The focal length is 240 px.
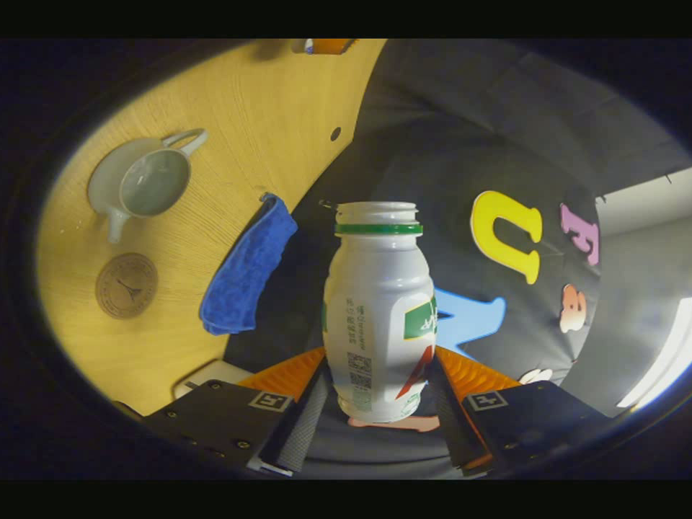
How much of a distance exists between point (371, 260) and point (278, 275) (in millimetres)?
470

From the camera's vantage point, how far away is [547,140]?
1.345 ft

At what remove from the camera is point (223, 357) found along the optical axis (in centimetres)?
47.4

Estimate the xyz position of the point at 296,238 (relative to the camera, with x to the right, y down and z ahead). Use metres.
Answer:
(-0.120, -0.058, 0.547)

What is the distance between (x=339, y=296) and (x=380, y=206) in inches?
1.71

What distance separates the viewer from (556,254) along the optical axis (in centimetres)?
46.5

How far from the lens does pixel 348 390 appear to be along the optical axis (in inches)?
4.29

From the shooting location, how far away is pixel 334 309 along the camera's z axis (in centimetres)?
9.4

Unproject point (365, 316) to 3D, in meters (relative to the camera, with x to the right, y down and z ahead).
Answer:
(0.007, 0.024, 0.085)

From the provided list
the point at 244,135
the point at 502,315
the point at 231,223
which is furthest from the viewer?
the point at 502,315

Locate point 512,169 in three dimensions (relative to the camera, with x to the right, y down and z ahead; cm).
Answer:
(44.5, -29.1, 46.8)

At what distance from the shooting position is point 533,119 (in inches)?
15.66

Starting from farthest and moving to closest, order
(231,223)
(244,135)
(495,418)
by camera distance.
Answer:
1. (231,223)
2. (244,135)
3. (495,418)

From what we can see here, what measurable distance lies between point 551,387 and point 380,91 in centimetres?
74.9

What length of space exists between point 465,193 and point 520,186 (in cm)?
18.2

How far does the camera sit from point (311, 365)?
0.112 meters

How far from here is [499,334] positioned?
1.504 ft

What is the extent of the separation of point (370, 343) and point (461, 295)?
0.481 metres

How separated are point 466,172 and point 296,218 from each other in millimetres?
453

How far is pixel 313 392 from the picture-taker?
9.0 centimetres

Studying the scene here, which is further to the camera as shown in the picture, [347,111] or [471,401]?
[347,111]

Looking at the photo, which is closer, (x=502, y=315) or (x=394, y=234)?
(x=394, y=234)

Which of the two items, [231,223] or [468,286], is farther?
[468,286]
